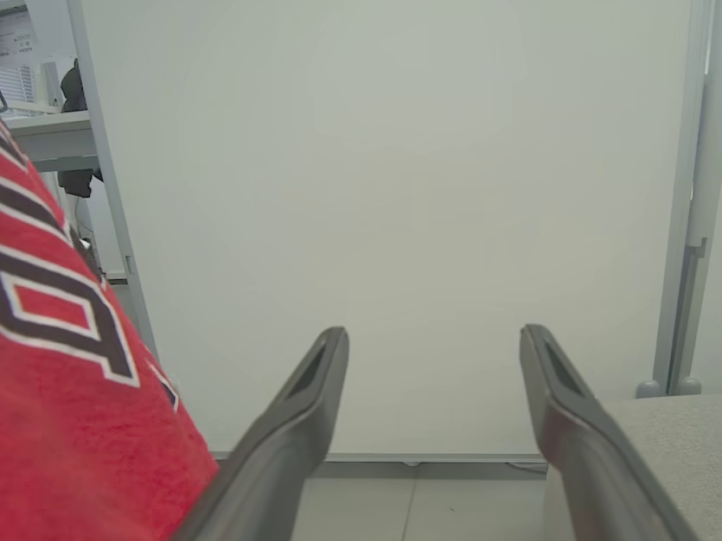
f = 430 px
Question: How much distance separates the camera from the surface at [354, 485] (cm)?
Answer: 84.8

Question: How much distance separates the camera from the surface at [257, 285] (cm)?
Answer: 78.1

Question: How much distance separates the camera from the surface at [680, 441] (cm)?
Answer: 36.1

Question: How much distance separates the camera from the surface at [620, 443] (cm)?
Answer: 6.9

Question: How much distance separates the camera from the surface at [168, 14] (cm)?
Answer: 67.0

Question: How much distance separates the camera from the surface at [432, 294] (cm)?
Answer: 71.6

